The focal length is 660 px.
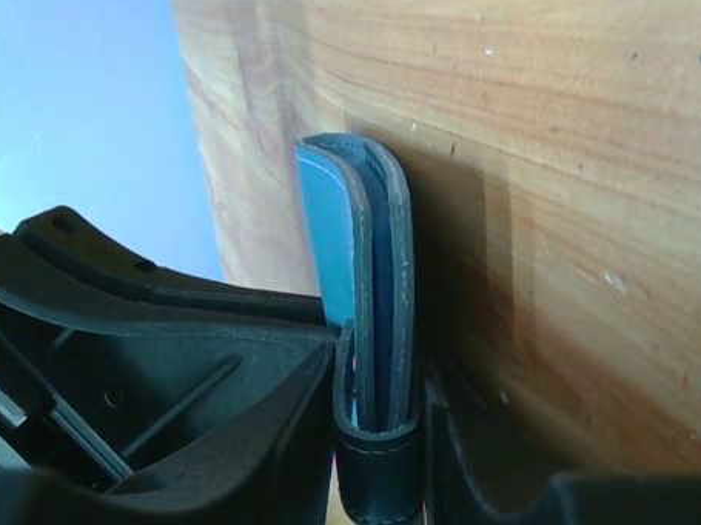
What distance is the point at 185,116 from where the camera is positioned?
0.645 meters

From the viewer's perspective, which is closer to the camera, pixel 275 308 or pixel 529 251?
pixel 529 251

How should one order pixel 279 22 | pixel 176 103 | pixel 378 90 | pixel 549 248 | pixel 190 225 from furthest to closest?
pixel 190 225 → pixel 176 103 → pixel 279 22 → pixel 378 90 → pixel 549 248

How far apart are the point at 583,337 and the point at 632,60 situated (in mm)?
39

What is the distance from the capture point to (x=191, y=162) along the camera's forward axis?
2.182 feet

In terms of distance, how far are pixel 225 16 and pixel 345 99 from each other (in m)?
0.182

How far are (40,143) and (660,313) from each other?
63.8 cm

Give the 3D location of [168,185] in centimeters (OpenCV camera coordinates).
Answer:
(-17.6, -7.5, 66.7)

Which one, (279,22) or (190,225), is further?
(190,225)

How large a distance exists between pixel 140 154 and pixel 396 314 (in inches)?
22.61

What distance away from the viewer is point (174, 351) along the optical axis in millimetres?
201

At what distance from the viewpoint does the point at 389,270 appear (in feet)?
0.413

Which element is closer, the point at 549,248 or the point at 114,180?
the point at 549,248

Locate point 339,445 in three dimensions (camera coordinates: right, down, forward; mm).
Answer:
(-2, 35, 127)

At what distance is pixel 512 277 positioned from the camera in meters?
0.108

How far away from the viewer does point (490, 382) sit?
4.93 inches

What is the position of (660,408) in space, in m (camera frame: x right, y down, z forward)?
(0.038, 0.018, 0.079)

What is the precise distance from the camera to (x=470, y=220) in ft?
0.388

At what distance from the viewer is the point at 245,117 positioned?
33.6cm

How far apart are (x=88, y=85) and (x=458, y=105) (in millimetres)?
574

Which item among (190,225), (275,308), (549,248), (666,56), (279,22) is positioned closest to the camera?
(666,56)

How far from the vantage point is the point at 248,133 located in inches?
13.40

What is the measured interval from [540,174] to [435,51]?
0.037m
